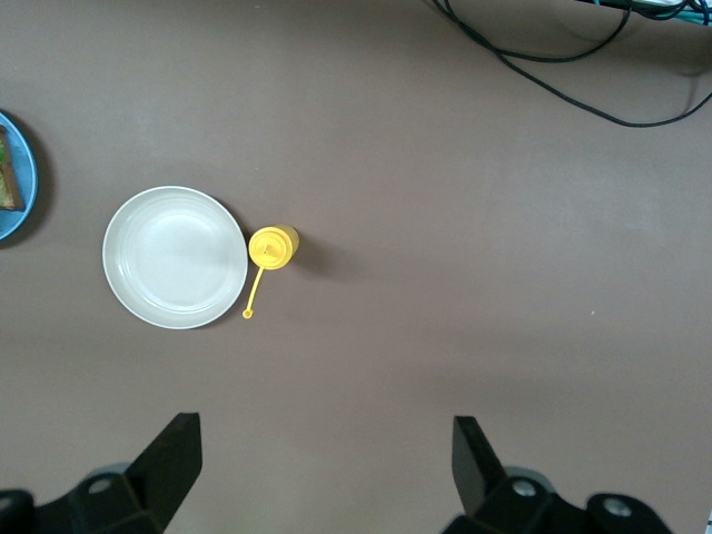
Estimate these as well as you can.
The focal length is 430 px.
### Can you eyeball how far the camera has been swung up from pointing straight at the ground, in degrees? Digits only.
7

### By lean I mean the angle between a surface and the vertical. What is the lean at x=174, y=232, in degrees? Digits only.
89

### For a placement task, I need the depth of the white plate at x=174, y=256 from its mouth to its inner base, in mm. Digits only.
19

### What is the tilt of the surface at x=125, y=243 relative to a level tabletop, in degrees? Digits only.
24

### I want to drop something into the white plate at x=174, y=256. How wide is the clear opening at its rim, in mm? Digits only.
185

